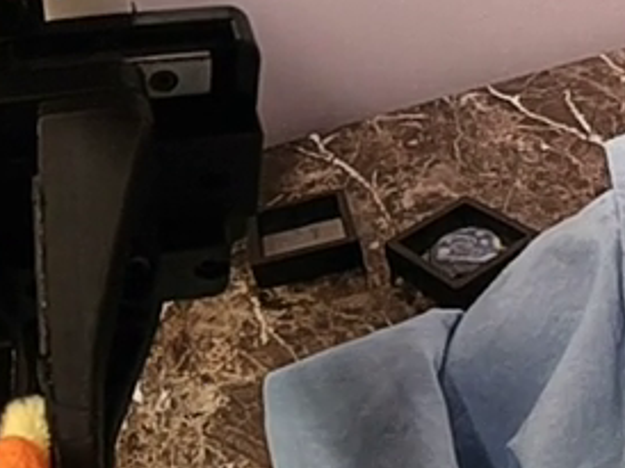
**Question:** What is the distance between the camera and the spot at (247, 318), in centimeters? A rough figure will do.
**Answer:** 47

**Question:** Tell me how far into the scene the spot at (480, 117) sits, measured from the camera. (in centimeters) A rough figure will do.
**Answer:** 63

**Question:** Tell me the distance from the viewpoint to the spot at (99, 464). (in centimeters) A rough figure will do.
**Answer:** 11

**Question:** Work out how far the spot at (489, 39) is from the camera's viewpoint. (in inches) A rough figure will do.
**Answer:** 27

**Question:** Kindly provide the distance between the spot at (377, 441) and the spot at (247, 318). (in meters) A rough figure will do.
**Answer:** 0.22

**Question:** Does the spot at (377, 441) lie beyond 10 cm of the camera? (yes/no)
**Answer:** yes

